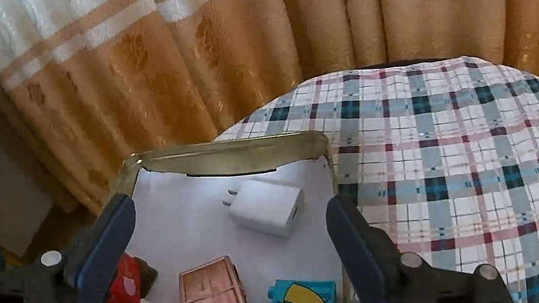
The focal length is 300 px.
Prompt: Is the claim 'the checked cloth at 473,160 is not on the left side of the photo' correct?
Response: yes

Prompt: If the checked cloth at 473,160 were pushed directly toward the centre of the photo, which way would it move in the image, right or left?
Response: left

